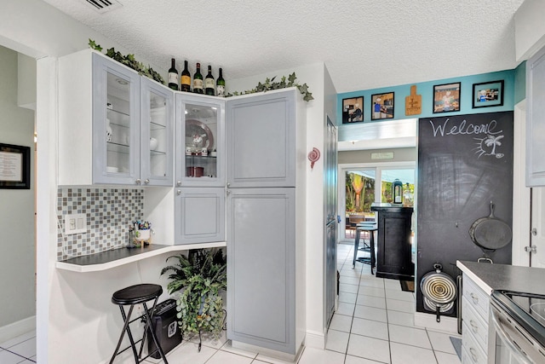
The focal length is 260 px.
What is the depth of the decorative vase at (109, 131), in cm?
178.3
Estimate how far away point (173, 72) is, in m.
2.33
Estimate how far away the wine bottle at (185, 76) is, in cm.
242.6
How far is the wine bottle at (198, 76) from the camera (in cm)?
243.9
